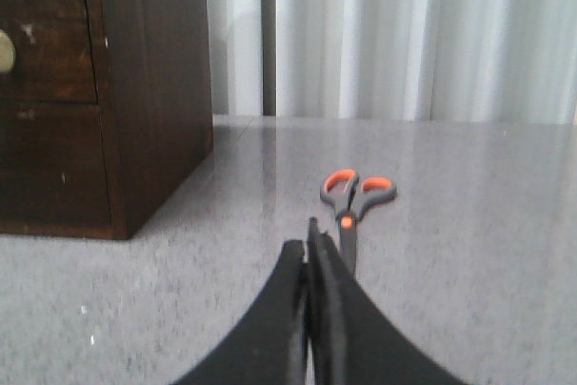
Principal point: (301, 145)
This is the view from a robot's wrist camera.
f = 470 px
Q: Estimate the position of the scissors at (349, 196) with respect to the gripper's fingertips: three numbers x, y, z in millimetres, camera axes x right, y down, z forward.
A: (45, 20, 352)
